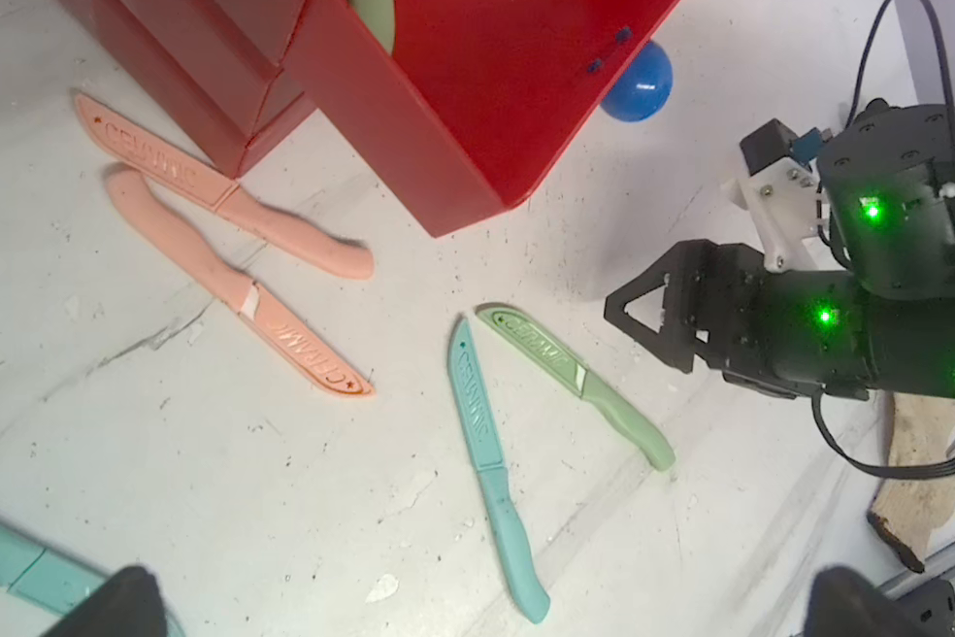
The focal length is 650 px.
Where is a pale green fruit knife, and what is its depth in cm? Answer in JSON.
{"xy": [518, 329], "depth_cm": 42.1}
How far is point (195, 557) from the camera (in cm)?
31.9
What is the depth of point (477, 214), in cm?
19.7
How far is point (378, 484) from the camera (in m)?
0.365
